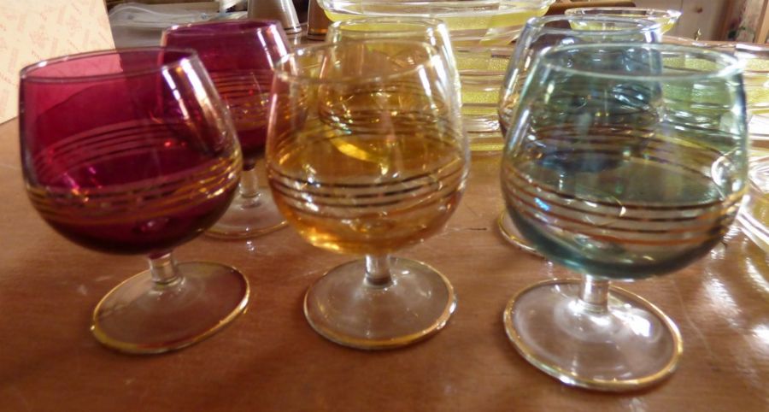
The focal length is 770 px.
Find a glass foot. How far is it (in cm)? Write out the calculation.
Pixel: (592, 336)
Opposite edges: (503, 315), (679, 356)
Size in pixels = sqrt((679 - 503)^2 + (356 - 315)^2) = 181 px
True size ≈ 5.1 cm
Distance from the camera = focal length * true size / size in pixels = 770 * 5.1 / 181 = 21.7 cm
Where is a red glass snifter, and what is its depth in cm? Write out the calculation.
Pixel: (137, 184)
Opposite edges: (93, 53), (188, 343)
Size in pixels = sqrt((188 - 93)^2 + (343 - 53)^2) = 305 px
True size ≈ 9.0 cm
Distance from the camera = focal length * true size / size in pixels = 770 * 9.0 / 305 = 22.7 cm
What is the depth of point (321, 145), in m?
0.245
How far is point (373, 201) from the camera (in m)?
0.217
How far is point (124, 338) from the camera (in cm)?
22.3
